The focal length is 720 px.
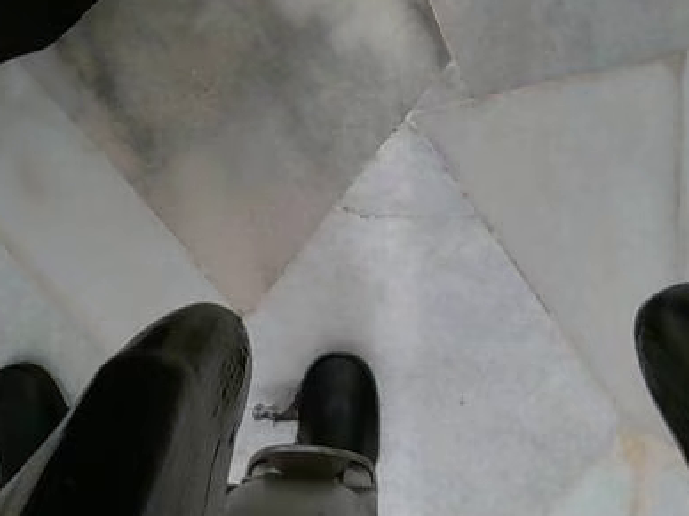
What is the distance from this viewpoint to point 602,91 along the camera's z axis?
2.042 ft

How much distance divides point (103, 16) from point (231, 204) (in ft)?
0.65

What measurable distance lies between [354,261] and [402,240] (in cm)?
4.5

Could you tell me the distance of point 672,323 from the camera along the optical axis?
92 millimetres

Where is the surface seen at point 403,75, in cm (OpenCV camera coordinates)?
(5.1, -15.7, 62.3)

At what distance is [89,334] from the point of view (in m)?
0.62

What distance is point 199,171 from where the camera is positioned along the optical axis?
62.1 centimetres

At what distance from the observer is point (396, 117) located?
0.62m

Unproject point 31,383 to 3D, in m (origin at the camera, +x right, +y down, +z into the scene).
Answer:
(-0.268, 0.108, 0.601)

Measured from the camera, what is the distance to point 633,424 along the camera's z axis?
2.030 ft

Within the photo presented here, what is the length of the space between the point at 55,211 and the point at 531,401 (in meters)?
0.44

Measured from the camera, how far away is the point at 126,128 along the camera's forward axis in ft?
2.04

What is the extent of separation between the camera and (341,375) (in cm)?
59.6

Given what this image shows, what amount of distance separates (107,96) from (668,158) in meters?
0.49

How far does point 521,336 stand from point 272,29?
1.118 ft

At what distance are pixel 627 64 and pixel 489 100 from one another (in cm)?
12.3

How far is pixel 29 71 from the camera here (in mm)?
621

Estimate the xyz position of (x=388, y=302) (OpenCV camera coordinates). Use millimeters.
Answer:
(37, 39, 617)
